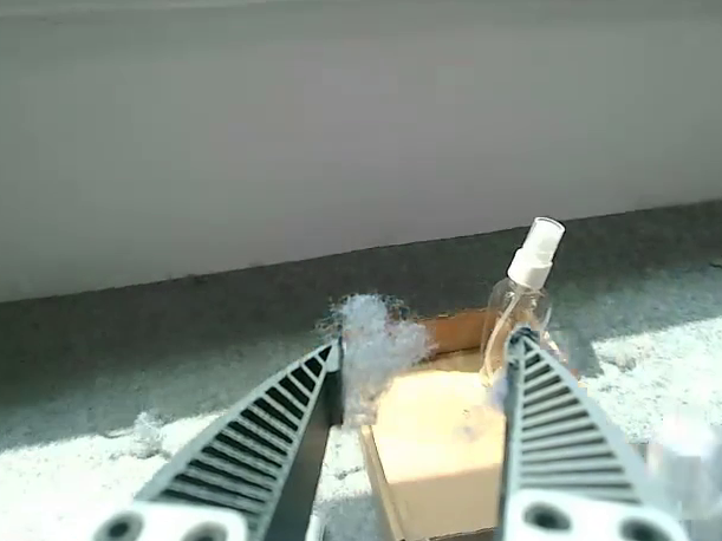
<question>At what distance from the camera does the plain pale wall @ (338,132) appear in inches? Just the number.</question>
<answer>17.0</answer>
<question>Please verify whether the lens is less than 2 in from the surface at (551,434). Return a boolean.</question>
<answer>False</answer>
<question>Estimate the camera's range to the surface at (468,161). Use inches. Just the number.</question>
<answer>19.0</answer>
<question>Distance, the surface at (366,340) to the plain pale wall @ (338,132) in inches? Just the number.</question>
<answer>13.1</answer>
